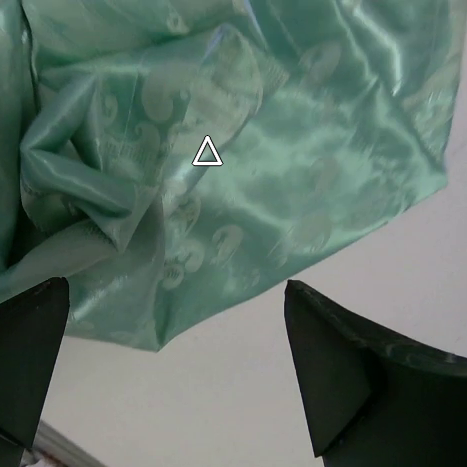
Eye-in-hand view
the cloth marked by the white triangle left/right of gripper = right
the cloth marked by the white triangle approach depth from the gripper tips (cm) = 10.8
